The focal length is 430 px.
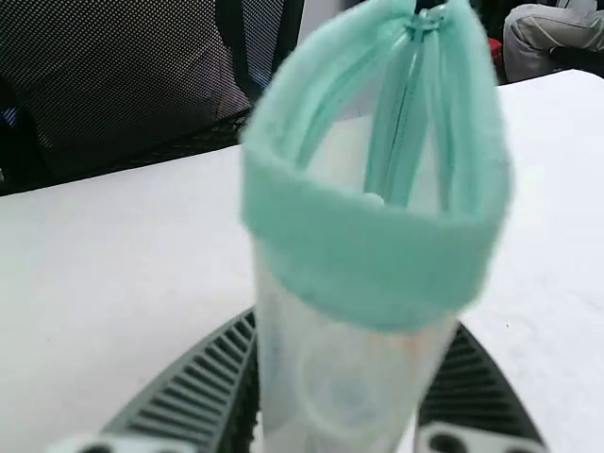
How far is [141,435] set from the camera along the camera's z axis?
76 mm

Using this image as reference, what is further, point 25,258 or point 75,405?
point 25,258

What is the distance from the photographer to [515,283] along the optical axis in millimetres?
289

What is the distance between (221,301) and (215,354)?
0.666 ft

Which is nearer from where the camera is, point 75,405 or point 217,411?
point 217,411

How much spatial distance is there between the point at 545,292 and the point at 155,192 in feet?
1.074

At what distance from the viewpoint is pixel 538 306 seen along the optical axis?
274 mm

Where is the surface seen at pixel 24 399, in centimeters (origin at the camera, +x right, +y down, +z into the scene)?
(-16.8, 10.7, 25.7)

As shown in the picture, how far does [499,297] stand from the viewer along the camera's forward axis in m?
0.282

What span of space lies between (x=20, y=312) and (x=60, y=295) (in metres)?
0.028

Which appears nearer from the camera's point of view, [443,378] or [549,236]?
[443,378]

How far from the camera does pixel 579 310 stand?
0.269 metres

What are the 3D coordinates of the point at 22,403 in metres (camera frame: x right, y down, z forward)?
(-0.168, 0.109, 0.256)

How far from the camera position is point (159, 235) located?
354mm

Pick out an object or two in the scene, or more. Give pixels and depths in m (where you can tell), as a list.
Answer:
- table [114, 274]: 0.327 m
- pouch [368, 256]

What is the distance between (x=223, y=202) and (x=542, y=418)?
278 millimetres

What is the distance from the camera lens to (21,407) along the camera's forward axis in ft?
0.832

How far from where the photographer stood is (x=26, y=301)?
0.315m
